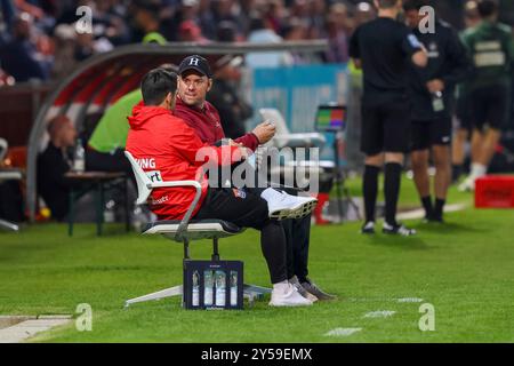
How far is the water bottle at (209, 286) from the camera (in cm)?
1051.6
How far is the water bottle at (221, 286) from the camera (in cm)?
1051.6
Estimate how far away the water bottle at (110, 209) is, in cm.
1800.0
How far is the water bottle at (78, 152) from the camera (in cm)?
1693.8
